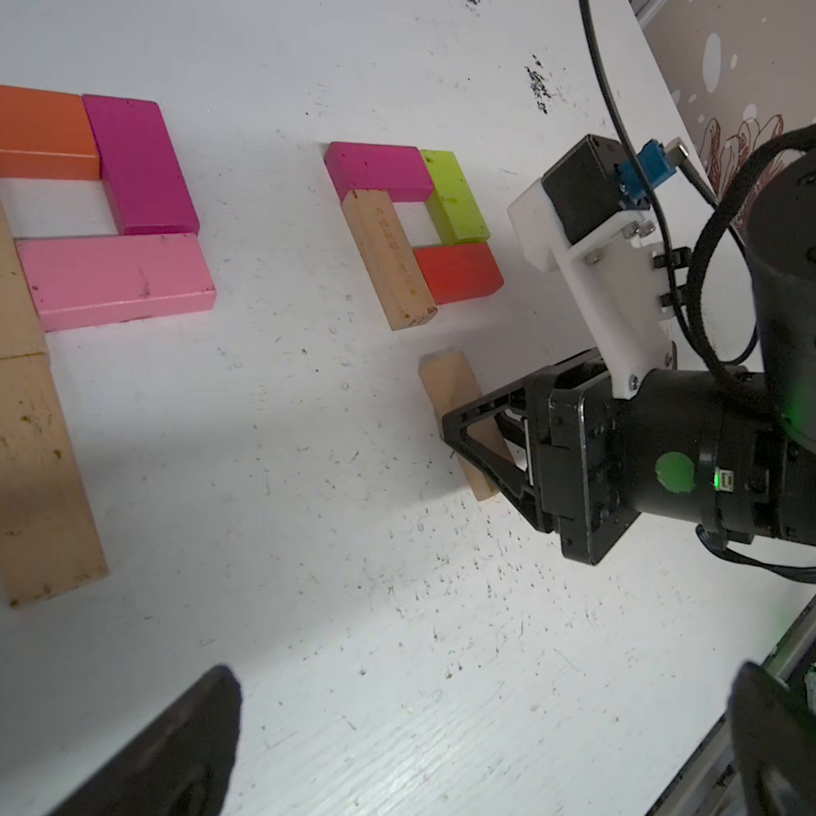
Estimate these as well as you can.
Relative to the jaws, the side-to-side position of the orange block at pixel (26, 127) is 0.18 m left.
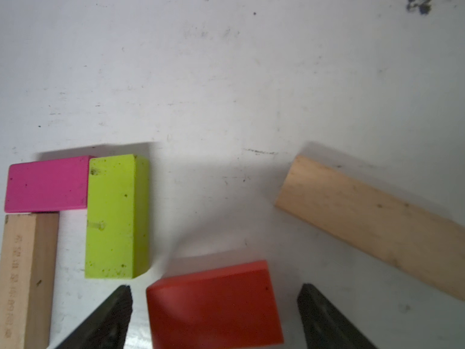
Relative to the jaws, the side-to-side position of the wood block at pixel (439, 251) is 0.09 m right.
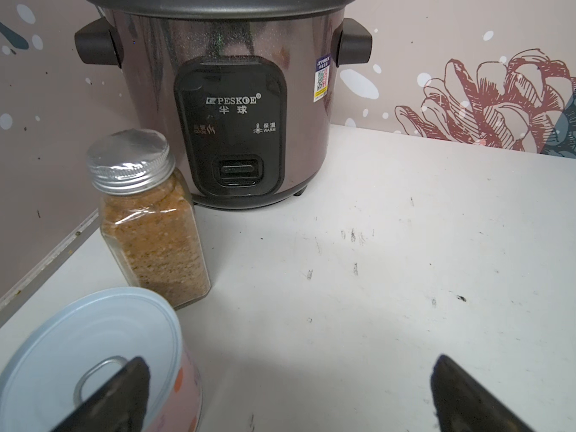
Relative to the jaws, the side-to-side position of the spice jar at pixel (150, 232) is 0.08 m left.
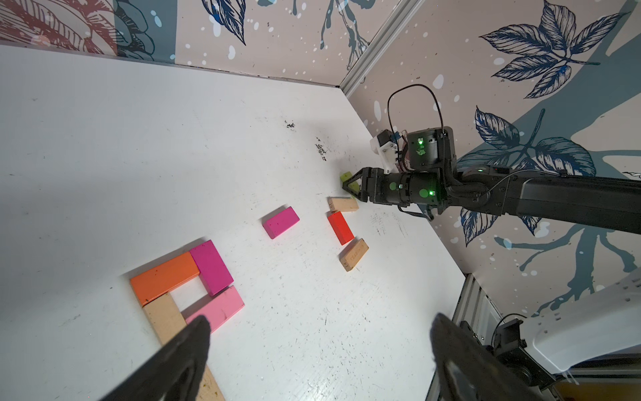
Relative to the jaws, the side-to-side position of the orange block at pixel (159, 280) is 0.17 m left.
